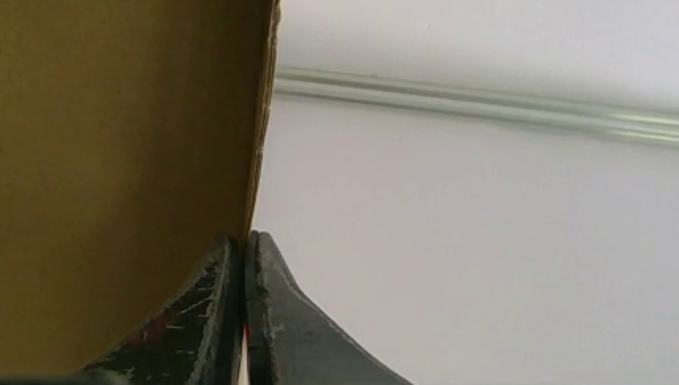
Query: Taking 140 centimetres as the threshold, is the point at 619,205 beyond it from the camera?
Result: No
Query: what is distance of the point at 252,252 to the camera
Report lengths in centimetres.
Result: About 12.5 centimetres
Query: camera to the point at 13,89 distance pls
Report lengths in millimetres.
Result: About 147 millimetres
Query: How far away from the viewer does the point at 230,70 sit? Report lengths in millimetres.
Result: About 154 millimetres
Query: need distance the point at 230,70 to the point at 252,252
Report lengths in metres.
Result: About 0.050 metres
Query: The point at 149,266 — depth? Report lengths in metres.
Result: About 0.163 metres
